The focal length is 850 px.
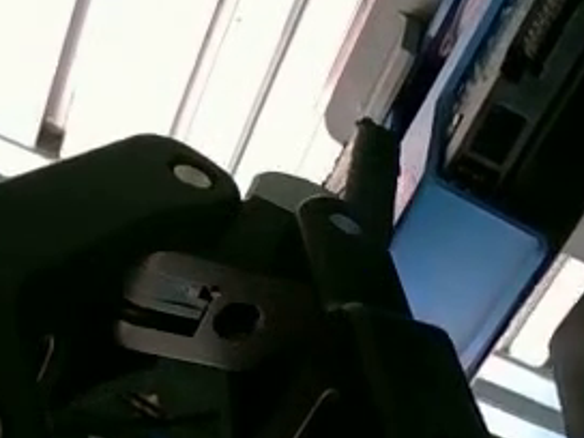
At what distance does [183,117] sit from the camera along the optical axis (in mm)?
295

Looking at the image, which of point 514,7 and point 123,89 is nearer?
point 514,7

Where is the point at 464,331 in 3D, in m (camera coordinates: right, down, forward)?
(0.027, 0.018, 0.130)

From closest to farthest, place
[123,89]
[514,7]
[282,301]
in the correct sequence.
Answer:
[282,301] < [514,7] < [123,89]

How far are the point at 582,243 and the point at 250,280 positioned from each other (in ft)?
0.68

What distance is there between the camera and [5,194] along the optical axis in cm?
9.5

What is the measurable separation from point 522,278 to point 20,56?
8.51 inches

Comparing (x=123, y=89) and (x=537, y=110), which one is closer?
(x=537, y=110)

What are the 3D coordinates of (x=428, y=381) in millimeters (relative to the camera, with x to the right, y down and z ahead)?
(14, 16, 83)

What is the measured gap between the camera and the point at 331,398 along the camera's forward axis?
86mm

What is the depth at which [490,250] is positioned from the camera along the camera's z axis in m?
0.12

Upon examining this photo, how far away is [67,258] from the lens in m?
0.09

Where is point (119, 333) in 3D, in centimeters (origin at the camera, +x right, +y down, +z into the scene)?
(-2.0, 1.3, 10.2)

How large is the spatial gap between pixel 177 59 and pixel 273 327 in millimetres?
196

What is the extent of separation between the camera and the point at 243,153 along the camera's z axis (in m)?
0.30

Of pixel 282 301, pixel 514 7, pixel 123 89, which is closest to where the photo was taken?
pixel 282 301

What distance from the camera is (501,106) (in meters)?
0.12

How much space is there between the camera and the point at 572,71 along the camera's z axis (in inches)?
4.52

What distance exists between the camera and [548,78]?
116mm

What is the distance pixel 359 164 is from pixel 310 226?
0.03m

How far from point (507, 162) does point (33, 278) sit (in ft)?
0.22

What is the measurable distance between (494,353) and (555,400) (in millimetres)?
33
